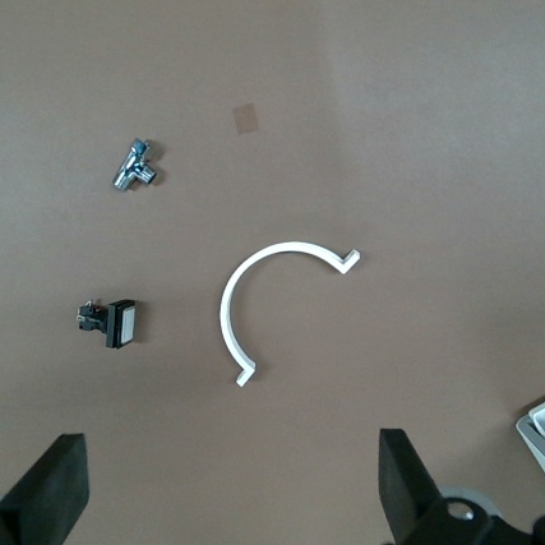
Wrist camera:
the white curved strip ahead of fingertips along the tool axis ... 0.38 metres.
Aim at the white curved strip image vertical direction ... Up.
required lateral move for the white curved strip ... Right.
